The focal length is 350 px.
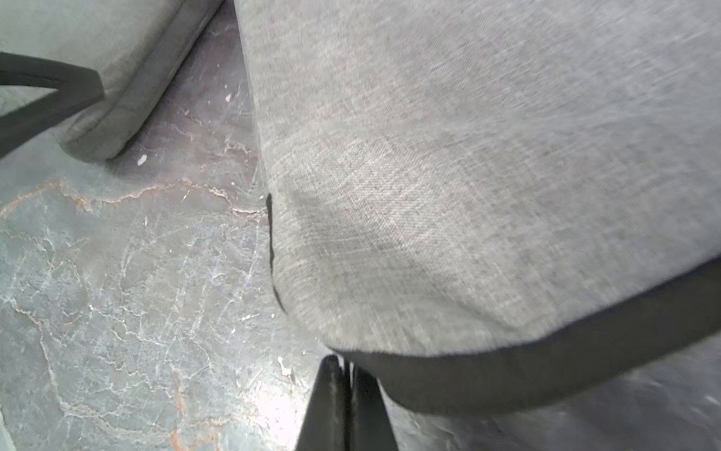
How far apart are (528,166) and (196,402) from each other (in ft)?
0.54

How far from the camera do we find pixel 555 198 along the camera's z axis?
9.6 cm

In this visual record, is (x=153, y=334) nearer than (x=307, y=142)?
No

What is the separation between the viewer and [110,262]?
0.21 meters

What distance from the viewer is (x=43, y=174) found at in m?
0.27

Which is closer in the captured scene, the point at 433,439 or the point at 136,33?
the point at 433,439

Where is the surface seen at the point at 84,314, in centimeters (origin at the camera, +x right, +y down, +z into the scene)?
(-16.2, 4.7, 20.6)

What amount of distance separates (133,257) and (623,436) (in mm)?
235

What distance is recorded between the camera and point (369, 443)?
2.75 inches

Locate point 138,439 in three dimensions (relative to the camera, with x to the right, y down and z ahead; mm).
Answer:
(-103, 91, 169)

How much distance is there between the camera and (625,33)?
10.5cm

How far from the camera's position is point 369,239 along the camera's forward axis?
10.9cm

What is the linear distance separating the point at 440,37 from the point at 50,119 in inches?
7.43

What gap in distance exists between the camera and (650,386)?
0.370 feet

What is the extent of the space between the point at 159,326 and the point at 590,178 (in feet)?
0.65

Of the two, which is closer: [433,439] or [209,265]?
[433,439]

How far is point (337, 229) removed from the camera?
112mm

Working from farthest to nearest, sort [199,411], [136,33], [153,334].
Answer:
1. [136,33]
2. [153,334]
3. [199,411]

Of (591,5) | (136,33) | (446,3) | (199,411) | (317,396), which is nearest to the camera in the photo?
(317,396)

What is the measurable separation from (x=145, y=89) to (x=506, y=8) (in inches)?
9.12

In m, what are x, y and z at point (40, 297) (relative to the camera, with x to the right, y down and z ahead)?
(-0.206, 0.042, 0.224)

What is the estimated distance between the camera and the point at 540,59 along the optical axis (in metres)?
0.11
